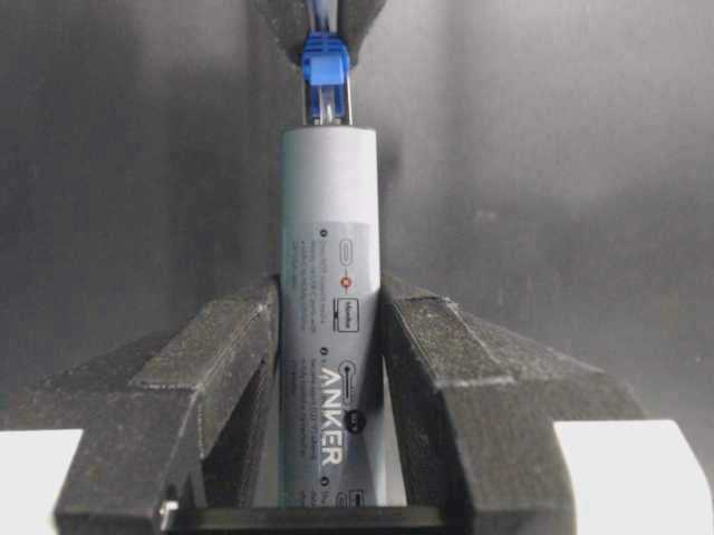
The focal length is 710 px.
Along the camera's viewing axis, the point at [322, 240] is 14.0 cm out.
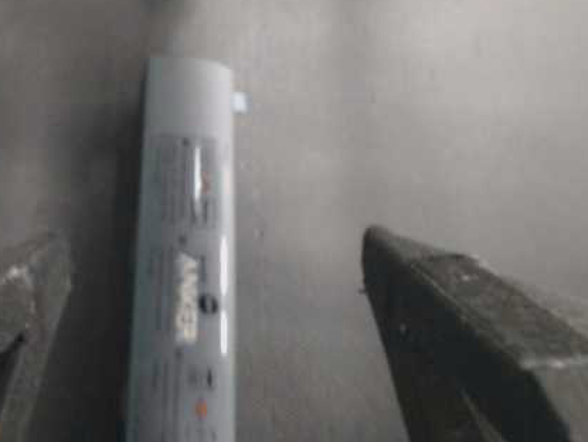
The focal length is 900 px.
Along the camera's viewing axis, the point at [376, 77] is 26.3 cm out.
